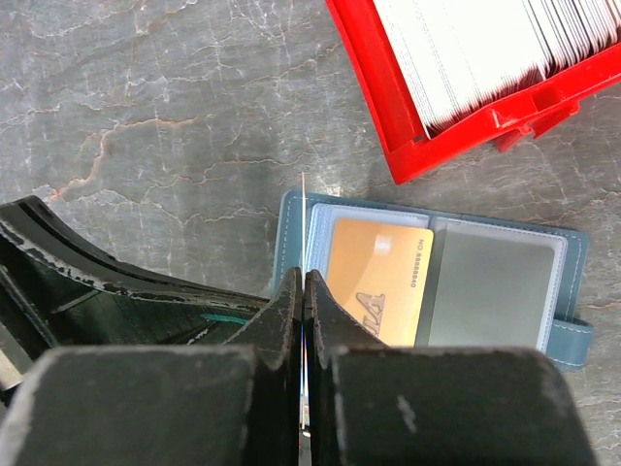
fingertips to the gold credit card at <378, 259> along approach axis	2.5 cm
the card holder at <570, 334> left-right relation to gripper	Right
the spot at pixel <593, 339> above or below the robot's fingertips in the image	Below
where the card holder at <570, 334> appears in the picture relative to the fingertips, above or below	Below
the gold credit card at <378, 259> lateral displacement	3.6 cm right
